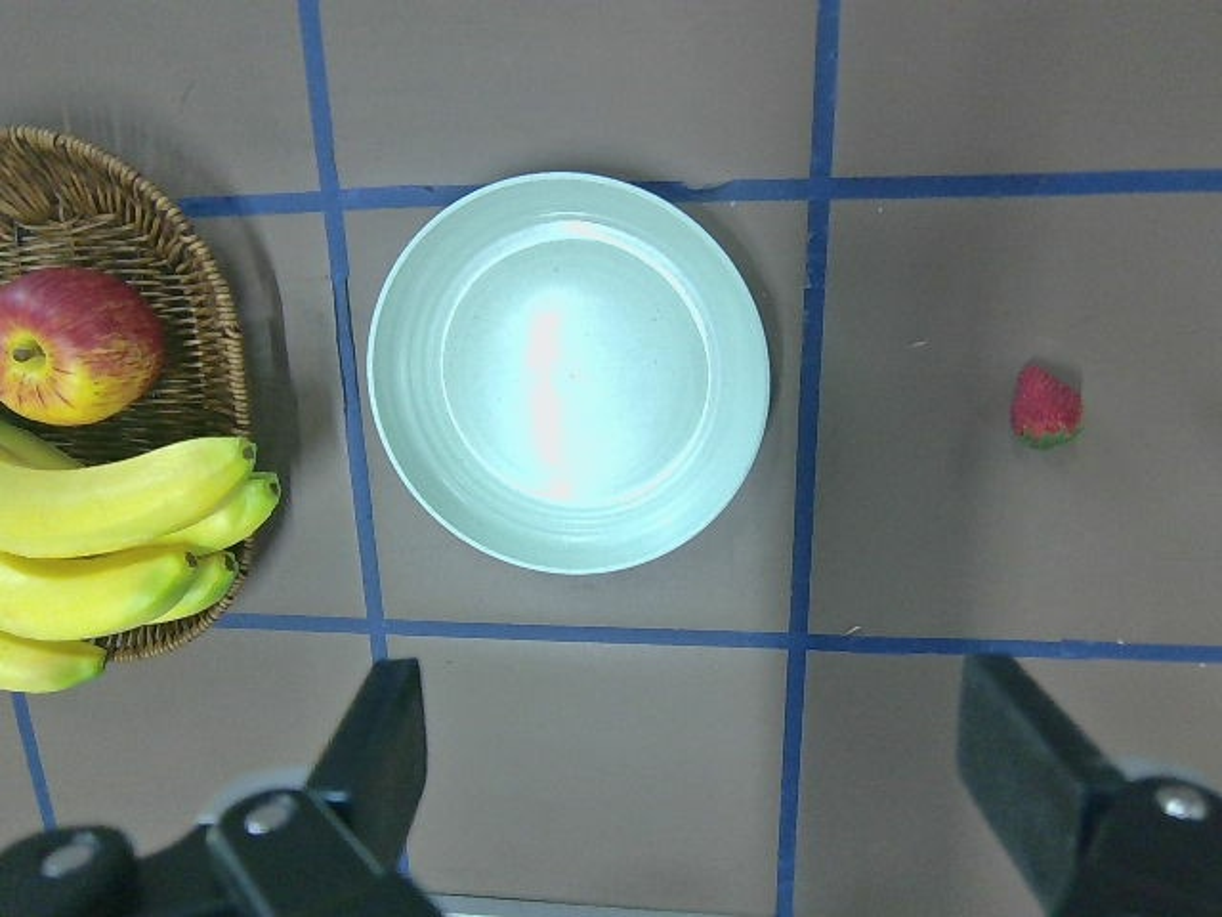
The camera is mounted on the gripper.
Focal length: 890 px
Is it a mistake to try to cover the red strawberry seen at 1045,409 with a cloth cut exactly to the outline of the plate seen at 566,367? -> no
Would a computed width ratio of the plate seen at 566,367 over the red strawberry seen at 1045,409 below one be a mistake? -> yes
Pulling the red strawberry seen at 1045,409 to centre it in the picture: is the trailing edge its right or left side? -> right
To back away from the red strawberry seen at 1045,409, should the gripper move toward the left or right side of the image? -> left
